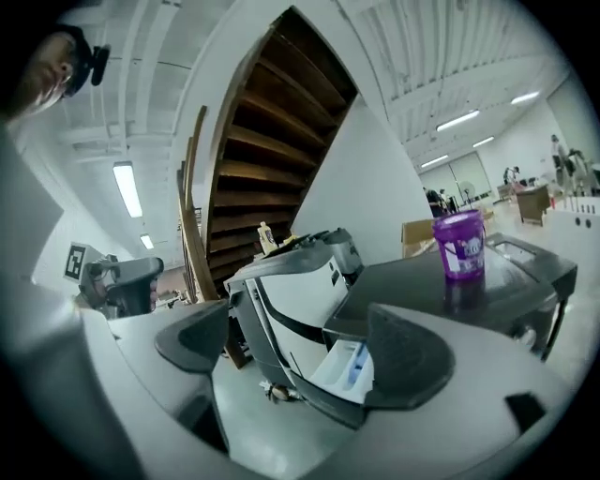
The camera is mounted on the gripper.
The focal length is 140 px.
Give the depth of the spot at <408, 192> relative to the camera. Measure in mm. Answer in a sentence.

The z-distance from the camera to the spot at <408, 192> is 1242 millimeters.

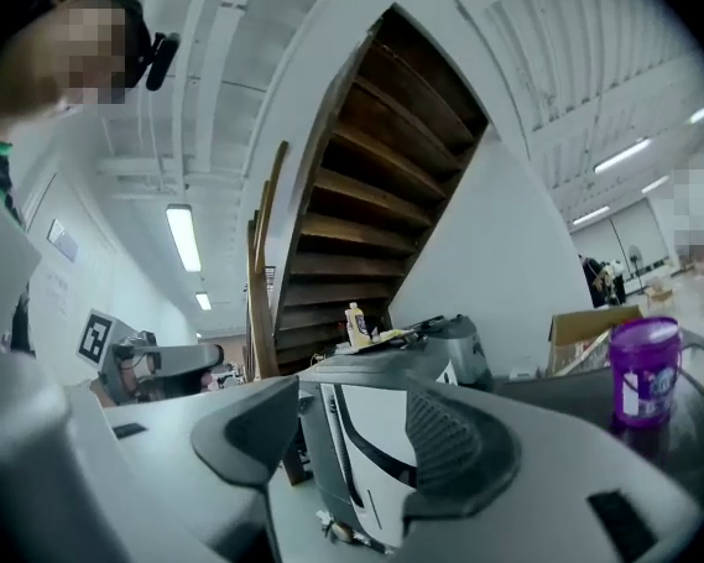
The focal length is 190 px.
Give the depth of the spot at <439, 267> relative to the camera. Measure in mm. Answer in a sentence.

The z-distance from the camera to the spot at <439, 267> is 1610 millimeters.

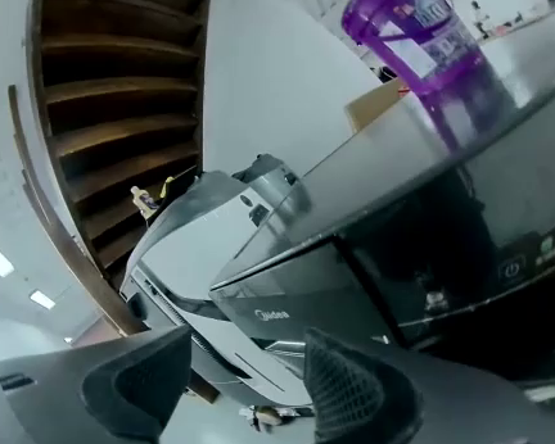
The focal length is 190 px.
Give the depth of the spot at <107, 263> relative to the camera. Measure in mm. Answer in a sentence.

The z-distance from the camera to the spot at <107, 263> is 1065 millimeters.

